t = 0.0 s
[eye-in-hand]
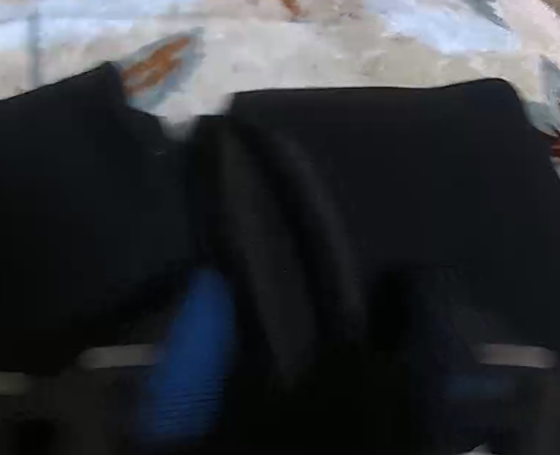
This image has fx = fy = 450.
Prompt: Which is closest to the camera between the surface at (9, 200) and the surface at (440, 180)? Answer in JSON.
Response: {"answer": "surface at (9, 200)"}

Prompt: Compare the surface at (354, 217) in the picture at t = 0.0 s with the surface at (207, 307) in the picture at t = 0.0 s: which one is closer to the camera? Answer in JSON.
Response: {"answer": "surface at (207, 307) in the picture at t = 0.0 s"}

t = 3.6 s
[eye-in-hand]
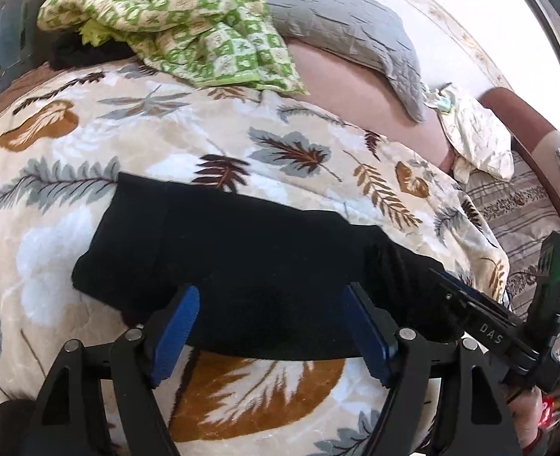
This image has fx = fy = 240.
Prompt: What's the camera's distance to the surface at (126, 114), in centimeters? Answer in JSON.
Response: {"answer_cm": 25.3}

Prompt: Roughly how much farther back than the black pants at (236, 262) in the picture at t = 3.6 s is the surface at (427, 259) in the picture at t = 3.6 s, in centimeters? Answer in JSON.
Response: {"answer_cm": 7.2}

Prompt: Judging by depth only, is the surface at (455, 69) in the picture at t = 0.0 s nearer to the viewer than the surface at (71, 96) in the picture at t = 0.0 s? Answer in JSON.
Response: {"answer": false}

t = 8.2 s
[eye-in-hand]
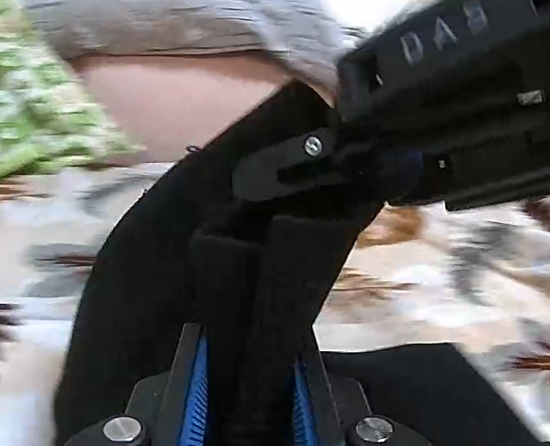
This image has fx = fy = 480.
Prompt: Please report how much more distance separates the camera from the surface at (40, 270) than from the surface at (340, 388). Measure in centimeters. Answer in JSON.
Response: {"answer_cm": 26.8}

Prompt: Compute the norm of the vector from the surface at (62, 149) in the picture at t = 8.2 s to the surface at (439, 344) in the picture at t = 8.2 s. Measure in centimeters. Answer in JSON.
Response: {"answer_cm": 46.5}

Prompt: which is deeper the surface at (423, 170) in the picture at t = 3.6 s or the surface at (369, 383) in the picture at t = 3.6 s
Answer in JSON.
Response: {"answer": "surface at (423, 170) in the picture at t = 3.6 s"}

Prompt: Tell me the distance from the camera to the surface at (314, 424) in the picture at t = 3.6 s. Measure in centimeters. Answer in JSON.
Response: {"answer_cm": 13.6}

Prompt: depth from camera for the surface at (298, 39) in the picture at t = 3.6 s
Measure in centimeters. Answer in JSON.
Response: {"answer_cm": 46.5}

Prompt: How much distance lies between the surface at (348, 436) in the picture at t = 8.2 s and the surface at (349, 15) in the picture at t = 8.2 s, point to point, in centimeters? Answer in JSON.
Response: {"answer_cm": 101.4}

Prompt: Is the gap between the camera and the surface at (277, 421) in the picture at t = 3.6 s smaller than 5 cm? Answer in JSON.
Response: {"answer": false}

